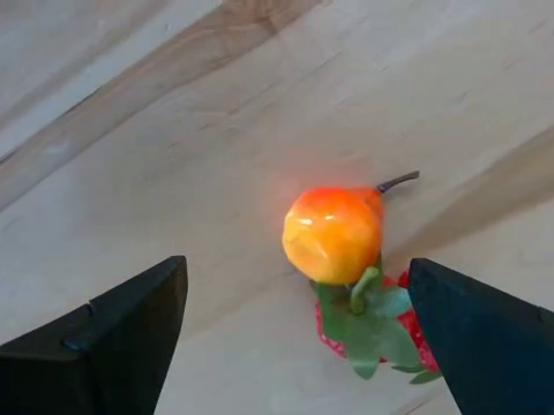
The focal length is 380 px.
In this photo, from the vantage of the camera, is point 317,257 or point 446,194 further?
point 446,194

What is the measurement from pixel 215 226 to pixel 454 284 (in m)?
0.074

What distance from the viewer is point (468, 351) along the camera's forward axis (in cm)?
8.0

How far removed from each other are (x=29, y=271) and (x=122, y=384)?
0.076m

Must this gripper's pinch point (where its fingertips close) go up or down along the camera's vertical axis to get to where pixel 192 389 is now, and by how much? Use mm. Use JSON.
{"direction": "down", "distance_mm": 52}

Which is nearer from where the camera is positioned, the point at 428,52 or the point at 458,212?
the point at 428,52

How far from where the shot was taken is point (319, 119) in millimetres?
121

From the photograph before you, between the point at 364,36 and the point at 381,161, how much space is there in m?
0.041

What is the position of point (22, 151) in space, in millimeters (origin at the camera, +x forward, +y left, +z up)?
(108, 76, 17)

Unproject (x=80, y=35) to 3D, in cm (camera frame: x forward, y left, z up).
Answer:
(10.2, 5.5, 4.8)

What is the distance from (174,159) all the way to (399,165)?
0.250ft

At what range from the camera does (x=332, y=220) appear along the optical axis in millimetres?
109

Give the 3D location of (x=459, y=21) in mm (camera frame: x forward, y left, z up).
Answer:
(120, -58, 59)

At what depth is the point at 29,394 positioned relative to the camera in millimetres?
43

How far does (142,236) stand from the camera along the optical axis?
123 millimetres

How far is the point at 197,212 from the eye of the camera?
124mm

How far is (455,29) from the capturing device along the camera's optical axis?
120 mm

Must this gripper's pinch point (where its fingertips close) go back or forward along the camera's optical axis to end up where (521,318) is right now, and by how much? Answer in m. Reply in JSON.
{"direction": "back", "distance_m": 0.041}

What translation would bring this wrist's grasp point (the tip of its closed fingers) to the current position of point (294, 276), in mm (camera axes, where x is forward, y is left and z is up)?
(28, -1, -5)

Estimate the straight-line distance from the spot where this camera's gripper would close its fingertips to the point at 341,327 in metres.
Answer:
0.023

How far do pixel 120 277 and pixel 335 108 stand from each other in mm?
91

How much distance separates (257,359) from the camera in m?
0.146

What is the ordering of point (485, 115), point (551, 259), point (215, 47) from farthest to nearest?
1. point (551, 259)
2. point (485, 115)
3. point (215, 47)

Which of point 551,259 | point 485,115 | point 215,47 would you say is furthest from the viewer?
point 551,259

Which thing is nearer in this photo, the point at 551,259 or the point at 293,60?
the point at 293,60

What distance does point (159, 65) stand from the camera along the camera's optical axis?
0.354 ft

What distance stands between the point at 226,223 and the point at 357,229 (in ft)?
0.144
